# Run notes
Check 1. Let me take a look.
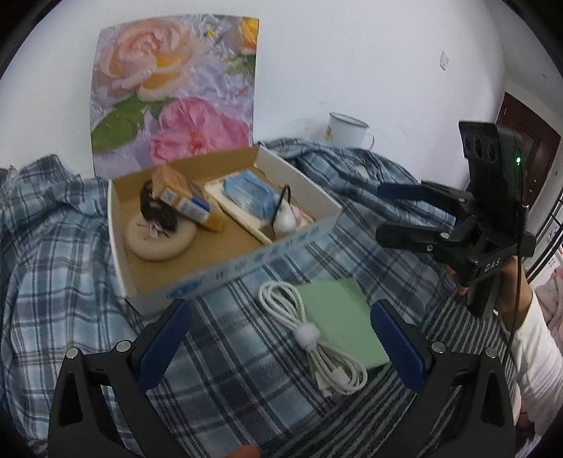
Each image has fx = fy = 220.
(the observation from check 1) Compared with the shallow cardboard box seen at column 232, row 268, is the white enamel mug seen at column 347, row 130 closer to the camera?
no
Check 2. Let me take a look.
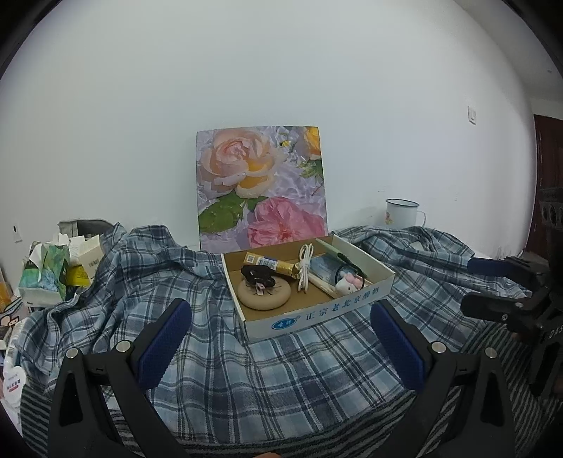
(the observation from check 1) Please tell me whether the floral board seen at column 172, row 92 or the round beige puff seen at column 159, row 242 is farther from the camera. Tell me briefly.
The floral board is the more distant one.
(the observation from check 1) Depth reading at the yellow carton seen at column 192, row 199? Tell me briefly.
About 19.4 cm.
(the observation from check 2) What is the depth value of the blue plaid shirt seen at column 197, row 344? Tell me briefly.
About 22.7 cm.
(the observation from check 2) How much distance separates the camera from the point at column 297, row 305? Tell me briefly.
About 30.7 cm from the camera.
